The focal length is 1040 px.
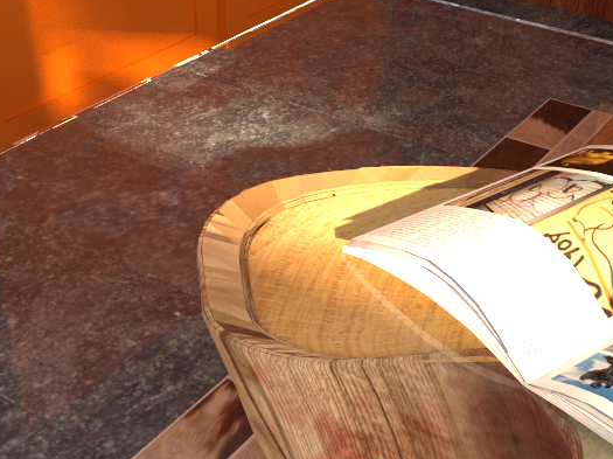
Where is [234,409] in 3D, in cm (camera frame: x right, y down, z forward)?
(-5, 12, 70)

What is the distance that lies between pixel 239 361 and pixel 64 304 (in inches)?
6.0

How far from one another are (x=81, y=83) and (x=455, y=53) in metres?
1.43

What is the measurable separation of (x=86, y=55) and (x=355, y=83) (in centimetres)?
144

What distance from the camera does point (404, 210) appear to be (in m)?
0.93

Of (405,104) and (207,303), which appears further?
(405,104)

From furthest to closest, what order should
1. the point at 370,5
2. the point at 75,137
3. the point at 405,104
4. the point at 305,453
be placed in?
the point at 370,5 → the point at 405,104 → the point at 75,137 → the point at 305,453

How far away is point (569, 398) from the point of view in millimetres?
699

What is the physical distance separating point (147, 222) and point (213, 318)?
0.50 feet

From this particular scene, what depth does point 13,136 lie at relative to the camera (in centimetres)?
233

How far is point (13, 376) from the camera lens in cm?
73

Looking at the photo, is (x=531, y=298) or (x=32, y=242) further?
(x=32, y=242)

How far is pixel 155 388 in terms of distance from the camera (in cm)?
72

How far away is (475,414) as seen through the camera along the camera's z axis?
704 millimetres

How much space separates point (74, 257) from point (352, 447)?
0.31 m

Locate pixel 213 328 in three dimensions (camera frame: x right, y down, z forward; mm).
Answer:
(-70, 74, 778)

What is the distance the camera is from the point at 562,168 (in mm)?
936

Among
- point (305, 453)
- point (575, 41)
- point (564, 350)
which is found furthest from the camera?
point (575, 41)

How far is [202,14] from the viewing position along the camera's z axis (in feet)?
9.03

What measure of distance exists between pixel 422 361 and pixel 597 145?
0.36m

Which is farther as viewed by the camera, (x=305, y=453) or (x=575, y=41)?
(x=575, y=41)

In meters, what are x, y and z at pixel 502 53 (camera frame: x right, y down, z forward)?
(0.24, -0.21, 1.25)

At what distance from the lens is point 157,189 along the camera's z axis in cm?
95
